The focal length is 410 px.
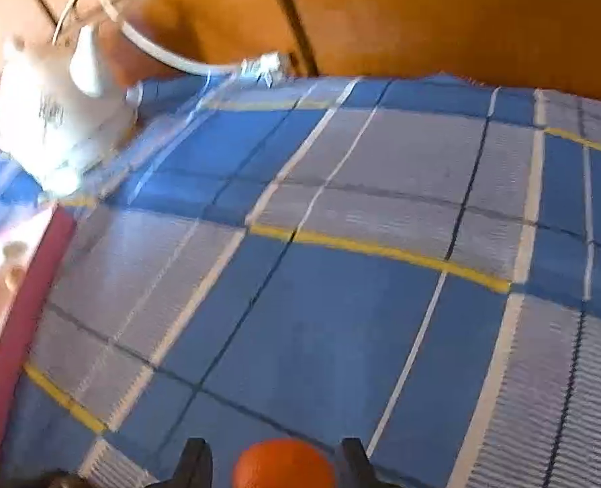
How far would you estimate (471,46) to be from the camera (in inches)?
13.30

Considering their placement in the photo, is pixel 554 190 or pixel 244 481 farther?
pixel 554 190

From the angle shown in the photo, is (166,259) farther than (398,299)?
Yes

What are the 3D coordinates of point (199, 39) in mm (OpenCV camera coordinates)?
(-118, -264, 465)

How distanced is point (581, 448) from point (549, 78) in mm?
327

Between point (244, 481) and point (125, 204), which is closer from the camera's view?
point (244, 481)

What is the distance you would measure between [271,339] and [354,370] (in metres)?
0.048

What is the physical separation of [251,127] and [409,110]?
142mm

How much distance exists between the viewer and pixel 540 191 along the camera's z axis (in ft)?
0.759

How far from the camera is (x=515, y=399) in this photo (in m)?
0.155

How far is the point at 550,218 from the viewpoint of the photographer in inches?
8.46

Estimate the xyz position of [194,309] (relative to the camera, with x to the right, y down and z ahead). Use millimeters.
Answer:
(-64, 38, 240)

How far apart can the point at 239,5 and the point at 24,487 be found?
18.76 inches

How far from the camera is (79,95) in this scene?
0.380 m

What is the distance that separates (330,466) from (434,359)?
7.2 centimetres

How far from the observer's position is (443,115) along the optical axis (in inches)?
12.19

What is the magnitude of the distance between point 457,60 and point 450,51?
1.1 cm

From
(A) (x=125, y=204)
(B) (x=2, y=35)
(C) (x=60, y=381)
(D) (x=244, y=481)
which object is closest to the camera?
(D) (x=244, y=481)

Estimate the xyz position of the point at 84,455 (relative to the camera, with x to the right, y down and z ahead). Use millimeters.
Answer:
(-121, 113, 185)

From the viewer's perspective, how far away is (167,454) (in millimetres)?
176

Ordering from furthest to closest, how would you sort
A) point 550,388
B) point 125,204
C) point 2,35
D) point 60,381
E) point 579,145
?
point 2,35, point 125,204, point 579,145, point 60,381, point 550,388

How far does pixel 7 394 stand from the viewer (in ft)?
0.726

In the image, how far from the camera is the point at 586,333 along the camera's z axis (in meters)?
0.164
